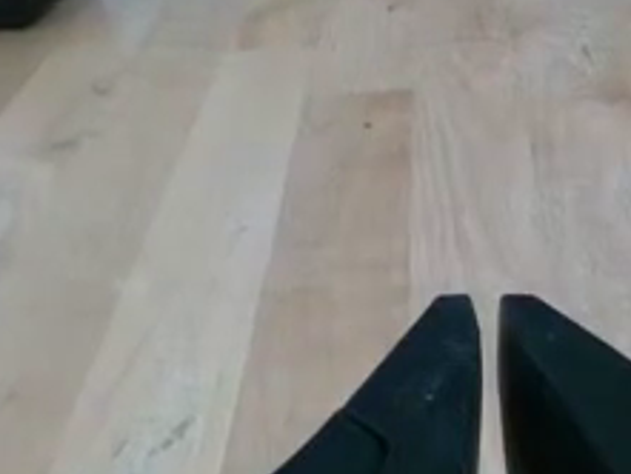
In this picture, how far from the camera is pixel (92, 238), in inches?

13.1 in

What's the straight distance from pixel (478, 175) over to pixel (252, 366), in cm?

11.6 cm

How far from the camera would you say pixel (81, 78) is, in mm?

443 mm

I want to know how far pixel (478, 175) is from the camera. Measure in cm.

33.5 cm

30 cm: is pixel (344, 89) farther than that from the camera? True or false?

true

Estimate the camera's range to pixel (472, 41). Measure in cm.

42.9 cm

